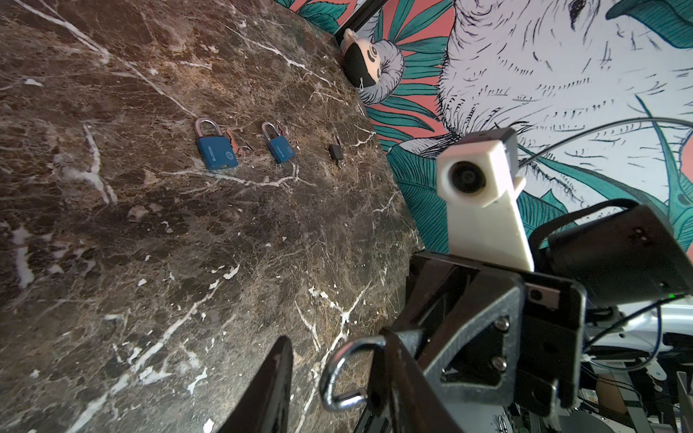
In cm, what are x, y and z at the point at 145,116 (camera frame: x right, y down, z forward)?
(-20.3, -9.0, 25.5)

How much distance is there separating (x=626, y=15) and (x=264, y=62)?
70.2 cm

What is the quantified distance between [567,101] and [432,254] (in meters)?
0.620

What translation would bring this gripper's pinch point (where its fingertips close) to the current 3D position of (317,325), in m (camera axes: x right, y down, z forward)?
(-0.030, 0.098, 0.239)

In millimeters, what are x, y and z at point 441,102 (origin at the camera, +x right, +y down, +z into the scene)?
(286, -278, 678)

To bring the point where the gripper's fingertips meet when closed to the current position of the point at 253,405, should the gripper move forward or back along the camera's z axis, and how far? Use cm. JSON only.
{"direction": "back", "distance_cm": 3.3}

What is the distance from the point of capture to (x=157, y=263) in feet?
0.729

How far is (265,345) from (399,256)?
378 millimetres

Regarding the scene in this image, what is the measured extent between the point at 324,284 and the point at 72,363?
25.8 centimetres

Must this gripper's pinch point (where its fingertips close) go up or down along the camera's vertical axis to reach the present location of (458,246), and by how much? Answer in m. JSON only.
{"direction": "up", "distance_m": 0.026}

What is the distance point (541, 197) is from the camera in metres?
0.605

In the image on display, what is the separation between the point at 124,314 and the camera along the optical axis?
19.5 centimetres

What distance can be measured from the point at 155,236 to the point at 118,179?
0.186 feet

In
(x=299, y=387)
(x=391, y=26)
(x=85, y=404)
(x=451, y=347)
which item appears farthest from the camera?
(x=391, y=26)

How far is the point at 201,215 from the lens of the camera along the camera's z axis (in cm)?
26.6

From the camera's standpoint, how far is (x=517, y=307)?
13.2cm

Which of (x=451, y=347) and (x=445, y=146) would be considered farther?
(x=445, y=146)

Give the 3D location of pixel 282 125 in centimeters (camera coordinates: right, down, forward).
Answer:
(-9.7, -13.3, 41.6)

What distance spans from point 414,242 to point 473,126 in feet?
1.084

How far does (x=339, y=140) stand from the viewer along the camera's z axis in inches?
21.17

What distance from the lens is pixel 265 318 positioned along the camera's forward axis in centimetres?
28.2

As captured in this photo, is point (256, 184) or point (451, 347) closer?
point (451, 347)

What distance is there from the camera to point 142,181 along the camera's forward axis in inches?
9.22

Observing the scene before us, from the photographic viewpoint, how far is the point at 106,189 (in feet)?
0.697

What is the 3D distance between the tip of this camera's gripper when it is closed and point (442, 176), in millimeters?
112

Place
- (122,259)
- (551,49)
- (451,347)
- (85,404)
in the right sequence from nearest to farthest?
(451,347) → (85,404) → (122,259) → (551,49)
